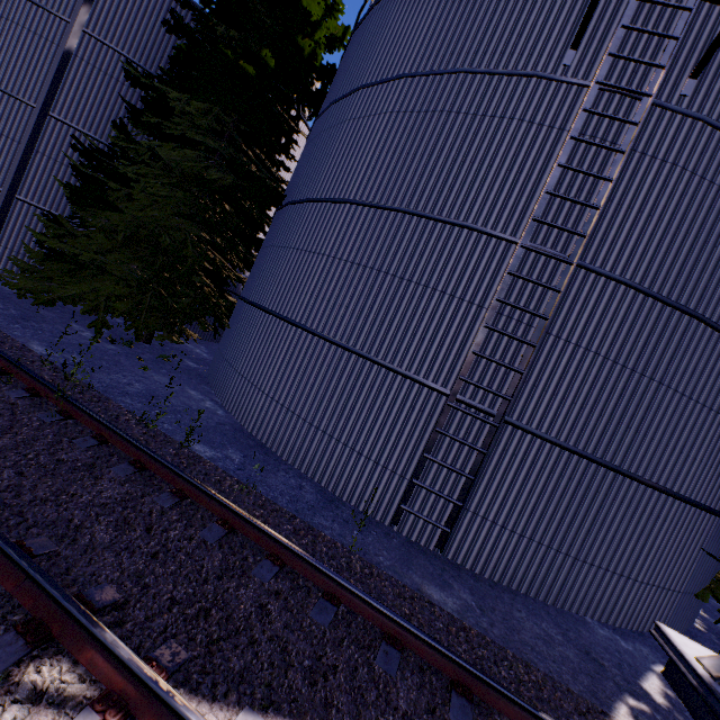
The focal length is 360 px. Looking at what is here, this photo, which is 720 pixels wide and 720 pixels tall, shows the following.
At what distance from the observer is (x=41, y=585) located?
2.65 metres

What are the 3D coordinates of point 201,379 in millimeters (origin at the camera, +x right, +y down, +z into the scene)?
(-4874, 607, 11102)

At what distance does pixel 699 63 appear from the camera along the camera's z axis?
6137 mm

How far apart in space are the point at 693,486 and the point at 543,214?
19.6ft

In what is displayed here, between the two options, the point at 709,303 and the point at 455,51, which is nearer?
the point at 709,303

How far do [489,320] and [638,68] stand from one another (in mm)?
5220

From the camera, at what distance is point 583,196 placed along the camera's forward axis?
650 cm

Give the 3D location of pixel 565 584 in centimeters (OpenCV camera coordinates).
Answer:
(380, 415, 666)

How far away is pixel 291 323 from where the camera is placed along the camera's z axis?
8516 mm

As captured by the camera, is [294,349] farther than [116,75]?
No

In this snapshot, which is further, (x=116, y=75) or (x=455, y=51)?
(x=116, y=75)

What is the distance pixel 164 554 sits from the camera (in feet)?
12.2

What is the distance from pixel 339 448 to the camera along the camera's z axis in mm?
7355

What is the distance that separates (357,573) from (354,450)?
2601 millimetres

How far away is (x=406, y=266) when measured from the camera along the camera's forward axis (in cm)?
734

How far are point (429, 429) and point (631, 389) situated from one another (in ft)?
12.1

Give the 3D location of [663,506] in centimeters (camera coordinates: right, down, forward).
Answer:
(576, 279, 684)

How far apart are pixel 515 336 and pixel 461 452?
2.32 m

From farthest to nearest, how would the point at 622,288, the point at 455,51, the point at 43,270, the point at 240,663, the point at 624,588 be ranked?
the point at 43,270, the point at 455,51, the point at 624,588, the point at 622,288, the point at 240,663

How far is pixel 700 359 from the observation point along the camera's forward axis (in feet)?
21.6

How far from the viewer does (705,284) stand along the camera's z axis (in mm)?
6449

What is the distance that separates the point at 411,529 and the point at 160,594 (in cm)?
462

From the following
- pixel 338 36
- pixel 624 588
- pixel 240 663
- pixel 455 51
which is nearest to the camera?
pixel 240 663
